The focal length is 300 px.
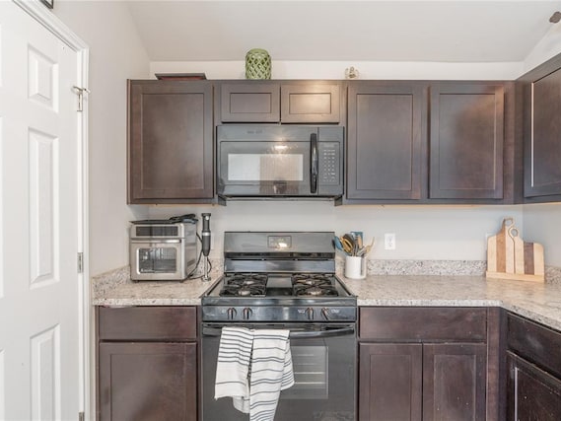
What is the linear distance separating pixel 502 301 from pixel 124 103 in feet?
7.82

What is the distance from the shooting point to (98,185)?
1.58 metres

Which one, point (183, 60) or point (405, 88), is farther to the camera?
point (183, 60)

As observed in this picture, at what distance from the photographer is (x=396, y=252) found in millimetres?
2179

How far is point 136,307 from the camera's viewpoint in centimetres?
152

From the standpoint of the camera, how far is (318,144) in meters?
1.81

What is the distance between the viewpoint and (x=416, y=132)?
1.84 meters

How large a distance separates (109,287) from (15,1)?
1.30m

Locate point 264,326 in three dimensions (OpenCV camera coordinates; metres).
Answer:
(-0.08, 0.60, 1.52)

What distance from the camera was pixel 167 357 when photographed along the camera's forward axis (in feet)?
4.93

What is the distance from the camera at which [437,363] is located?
151 cm

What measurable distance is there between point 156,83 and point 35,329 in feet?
4.72

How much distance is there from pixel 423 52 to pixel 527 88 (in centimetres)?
69

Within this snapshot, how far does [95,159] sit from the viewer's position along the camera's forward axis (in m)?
1.55

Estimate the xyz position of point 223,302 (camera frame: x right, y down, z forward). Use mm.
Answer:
(-293, 470, 1527)

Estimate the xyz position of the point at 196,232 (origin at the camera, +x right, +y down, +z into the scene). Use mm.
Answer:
(-597, 154, 2122)

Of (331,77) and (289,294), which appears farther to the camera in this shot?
(331,77)

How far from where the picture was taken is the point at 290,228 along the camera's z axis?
7.16 ft

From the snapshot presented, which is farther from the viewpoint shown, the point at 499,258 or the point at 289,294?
the point at 499,258

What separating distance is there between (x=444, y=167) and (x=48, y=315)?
218cm

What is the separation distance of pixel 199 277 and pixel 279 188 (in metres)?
0.82
